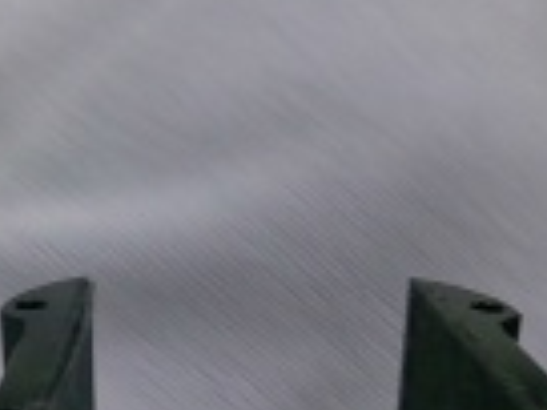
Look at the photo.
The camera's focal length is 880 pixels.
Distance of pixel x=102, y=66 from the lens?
About 24.7 centimeters.
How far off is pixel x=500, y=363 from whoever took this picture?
About 8.6 centimeters.
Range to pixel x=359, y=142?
About 23.3 centimeters.
